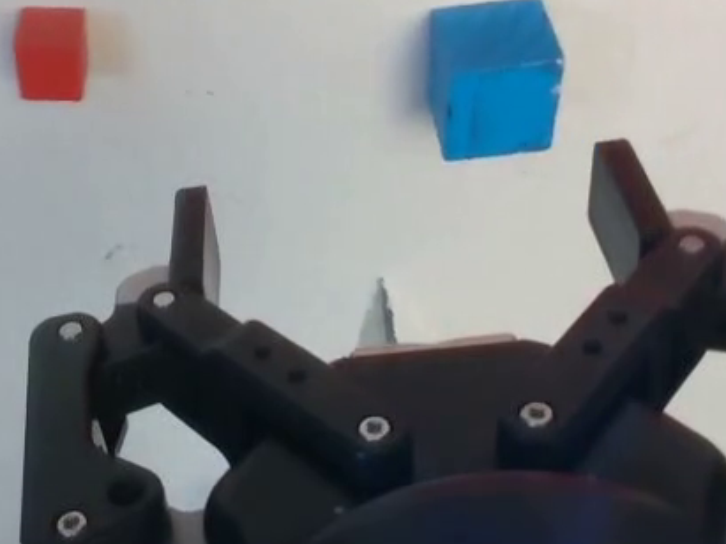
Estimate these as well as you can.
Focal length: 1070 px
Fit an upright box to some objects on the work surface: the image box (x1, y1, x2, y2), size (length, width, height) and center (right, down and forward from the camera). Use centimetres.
1. red cube: [14, 7, 88, 101], [3.0, 2.8, 3.0], [-13.7, -9.9, 47.2] cm

